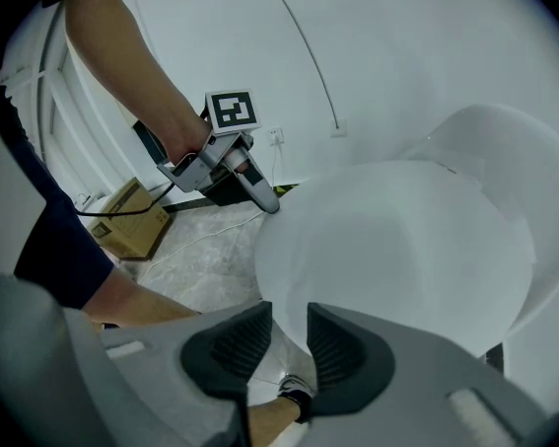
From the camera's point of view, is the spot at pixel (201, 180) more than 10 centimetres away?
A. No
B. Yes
B

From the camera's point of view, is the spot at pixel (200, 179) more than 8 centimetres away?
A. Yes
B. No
A

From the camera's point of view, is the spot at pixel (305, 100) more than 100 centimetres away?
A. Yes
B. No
B

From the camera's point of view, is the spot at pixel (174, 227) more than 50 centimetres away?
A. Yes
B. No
A

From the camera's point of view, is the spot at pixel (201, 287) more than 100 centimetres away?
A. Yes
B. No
B

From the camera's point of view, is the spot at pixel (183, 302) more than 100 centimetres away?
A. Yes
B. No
B

